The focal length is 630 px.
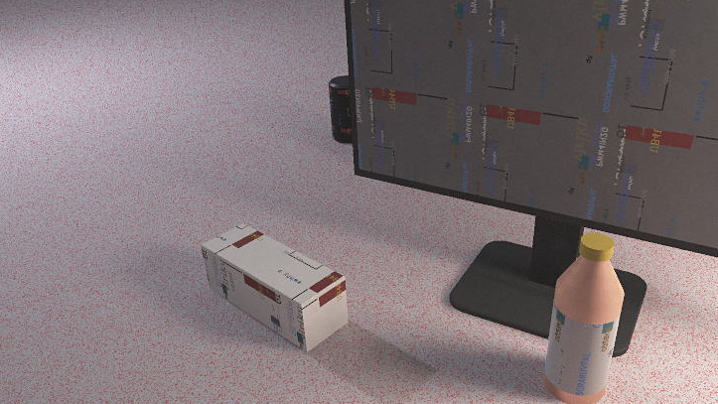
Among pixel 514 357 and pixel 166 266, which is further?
pixel 166 266

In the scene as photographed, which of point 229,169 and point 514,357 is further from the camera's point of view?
point 229,169

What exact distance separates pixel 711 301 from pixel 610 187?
9.17 inches

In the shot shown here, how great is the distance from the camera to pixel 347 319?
0.780 meters

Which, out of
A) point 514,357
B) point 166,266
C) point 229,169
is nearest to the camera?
point 514,357

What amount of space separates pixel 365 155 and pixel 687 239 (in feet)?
1.332

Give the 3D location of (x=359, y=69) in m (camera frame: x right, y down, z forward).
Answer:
(0.001, -0.169, 0.801)

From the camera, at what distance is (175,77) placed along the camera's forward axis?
169.4 centimetres

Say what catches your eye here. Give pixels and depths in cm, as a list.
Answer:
- bottle (584, 325): 60.0 cm
- box (276, 285): 74.0 cm
- monitor (588, 106): 67.1 cm

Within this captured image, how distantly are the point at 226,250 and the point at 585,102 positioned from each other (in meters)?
0.469

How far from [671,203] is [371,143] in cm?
37.2

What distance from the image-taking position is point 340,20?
2.173 m

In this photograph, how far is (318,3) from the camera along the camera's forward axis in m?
2.428

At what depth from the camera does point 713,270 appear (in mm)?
840

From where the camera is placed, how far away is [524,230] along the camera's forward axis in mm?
949

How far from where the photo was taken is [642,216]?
0.695 metres

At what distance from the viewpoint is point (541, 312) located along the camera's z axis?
2.520ft

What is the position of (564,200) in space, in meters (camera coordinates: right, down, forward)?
(0.242, -0.002, 0.735)
